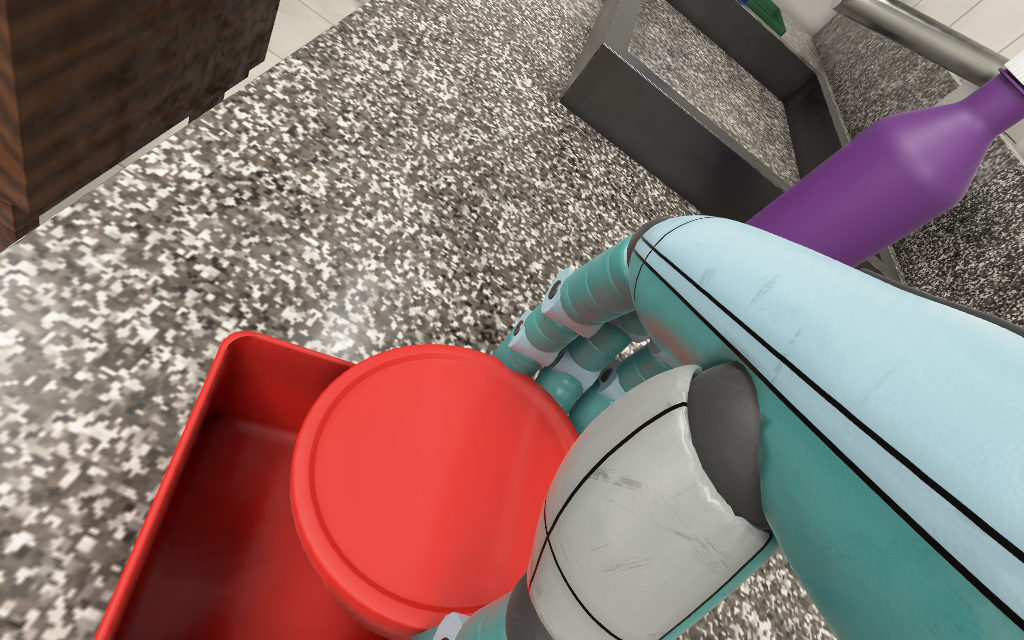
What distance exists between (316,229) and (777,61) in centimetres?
114.3

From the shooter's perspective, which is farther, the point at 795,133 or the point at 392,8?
the point at 795,133

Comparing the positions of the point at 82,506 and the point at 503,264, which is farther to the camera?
the point at 503,264

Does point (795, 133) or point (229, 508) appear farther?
point (795, 133)

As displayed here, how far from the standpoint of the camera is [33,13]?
47.3 cm

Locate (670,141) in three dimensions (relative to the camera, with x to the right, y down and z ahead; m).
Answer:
(0.181, -0.203, 0.635)

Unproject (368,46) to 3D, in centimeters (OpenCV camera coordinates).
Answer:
(-12.7, -24.2, 49.4)

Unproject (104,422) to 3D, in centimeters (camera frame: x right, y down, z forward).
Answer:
(-17.7, 4.5, 24.3)

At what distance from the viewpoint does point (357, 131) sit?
428mm

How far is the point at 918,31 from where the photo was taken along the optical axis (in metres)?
0.778

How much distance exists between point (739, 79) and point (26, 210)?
1.165 m

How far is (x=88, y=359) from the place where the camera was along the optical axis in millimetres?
252

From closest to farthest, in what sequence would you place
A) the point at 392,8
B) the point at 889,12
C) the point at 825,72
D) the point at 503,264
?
the point at 503,264 → the point at 392,8 → the point at 889,12 → the point at 825,72

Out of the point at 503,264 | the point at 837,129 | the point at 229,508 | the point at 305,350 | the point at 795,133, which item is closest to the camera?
the point at 305,350

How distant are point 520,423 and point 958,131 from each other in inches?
16.24

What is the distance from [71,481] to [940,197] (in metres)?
0.556

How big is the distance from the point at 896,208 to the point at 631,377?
344mm

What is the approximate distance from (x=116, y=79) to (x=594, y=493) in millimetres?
763

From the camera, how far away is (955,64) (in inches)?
31.30

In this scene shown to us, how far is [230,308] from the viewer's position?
30.0 centimetres

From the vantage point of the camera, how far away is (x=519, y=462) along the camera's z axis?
201mm

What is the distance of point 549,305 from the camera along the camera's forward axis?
19.4cm

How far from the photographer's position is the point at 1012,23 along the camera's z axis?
47.62 inches
